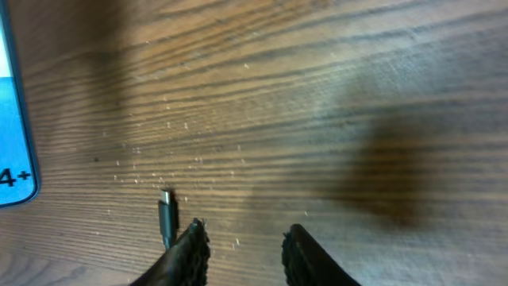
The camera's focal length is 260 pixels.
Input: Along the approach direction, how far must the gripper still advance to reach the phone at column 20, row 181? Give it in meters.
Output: Roughly 0.026 m.
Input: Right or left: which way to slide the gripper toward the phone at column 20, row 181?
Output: The answer is left.
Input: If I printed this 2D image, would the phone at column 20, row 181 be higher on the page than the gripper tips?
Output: Yes.
